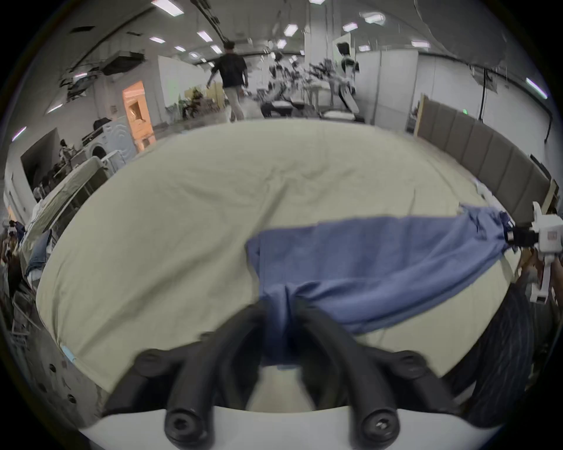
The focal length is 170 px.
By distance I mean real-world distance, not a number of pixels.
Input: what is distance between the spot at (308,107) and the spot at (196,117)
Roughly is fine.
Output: The vector from the spot at (308,107) to the spot at (196,117) has a length of 171 inches.
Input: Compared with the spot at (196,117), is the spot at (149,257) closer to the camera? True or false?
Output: True.
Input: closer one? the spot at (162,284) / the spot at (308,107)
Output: Of the spot at (162,284) and the spot at (308,107), the shallower in depth is the spot at (162,284).
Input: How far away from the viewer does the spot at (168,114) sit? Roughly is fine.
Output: The spot at (168,114) has a depth from the camera of 181 inches.
